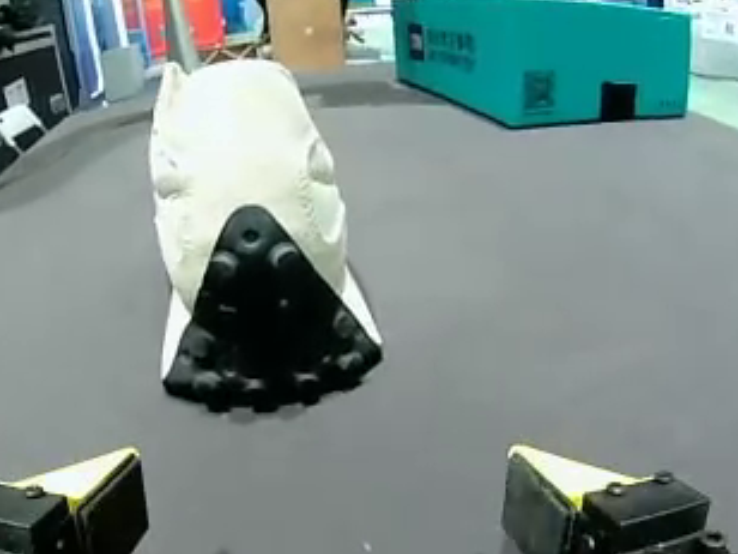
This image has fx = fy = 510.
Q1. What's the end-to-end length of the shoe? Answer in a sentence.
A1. It comes to about 12.8 centimeters.

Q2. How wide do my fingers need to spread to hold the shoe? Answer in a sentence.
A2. I'd put it at 6.9 centimeters.

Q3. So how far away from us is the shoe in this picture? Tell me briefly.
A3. Roughly 15.8 centimeters from the viewpoint.

